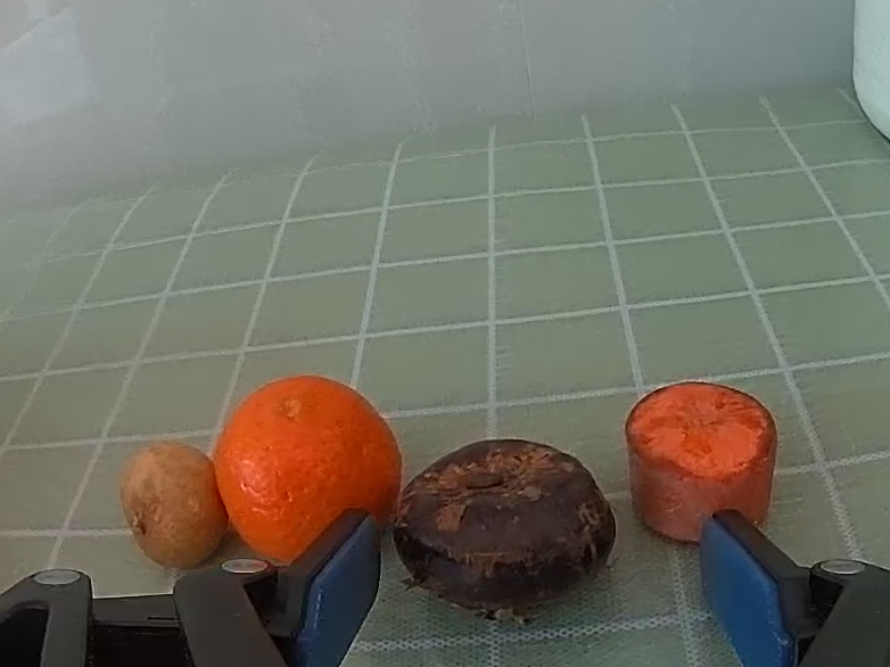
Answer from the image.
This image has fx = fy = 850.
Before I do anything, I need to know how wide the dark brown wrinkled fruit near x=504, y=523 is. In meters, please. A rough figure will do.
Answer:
~0.04 meters
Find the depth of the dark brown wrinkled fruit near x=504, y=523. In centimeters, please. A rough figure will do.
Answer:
~14 centimeters
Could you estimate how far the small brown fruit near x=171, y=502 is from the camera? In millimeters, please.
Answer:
~162 millimeters
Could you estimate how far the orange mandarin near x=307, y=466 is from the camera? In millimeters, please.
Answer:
~156 millimeters
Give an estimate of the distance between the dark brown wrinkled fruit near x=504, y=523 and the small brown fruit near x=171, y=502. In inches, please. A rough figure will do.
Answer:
~3 inches
